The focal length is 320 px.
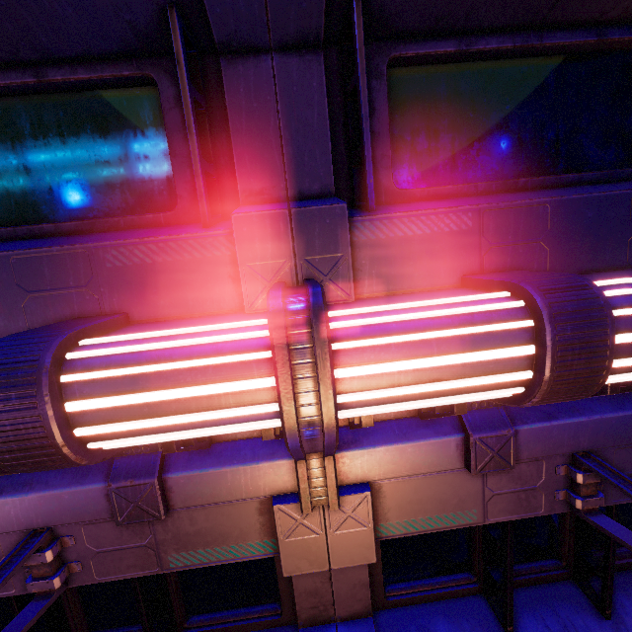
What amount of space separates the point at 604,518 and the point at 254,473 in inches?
127

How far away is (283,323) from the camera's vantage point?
1.70 meters

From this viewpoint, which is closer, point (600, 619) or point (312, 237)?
point (312, 237)

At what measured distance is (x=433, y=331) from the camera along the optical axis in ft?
6.11

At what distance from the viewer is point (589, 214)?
8.69ft

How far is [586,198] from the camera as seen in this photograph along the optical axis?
2.62m

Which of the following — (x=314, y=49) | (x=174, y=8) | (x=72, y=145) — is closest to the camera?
(x=174, y=8)

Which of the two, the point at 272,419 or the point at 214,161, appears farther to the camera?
the point at 214,161

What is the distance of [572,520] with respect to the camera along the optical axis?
382cm

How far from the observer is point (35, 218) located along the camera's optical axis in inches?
118

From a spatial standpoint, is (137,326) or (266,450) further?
(266,450)

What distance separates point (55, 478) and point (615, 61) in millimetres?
6586

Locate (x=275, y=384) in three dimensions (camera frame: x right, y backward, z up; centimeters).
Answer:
(-23, -180, -39)

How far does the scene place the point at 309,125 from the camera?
2.77 m

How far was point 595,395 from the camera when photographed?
239 cm

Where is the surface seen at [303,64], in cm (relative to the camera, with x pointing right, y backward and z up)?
(-10, -268, 213)

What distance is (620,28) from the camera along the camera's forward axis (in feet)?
9.58

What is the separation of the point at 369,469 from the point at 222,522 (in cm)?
143

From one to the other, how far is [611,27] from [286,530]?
5.46 metres

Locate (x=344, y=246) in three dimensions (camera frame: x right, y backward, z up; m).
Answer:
(0.22, -2.42, 0.53)

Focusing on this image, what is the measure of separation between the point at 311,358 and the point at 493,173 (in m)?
2.90

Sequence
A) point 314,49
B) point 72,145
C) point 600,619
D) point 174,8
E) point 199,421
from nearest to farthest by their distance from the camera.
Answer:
point 199,421 → point 174,8 → point 314,49 → point 72,145 → point 600,619

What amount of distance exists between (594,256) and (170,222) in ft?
12.4
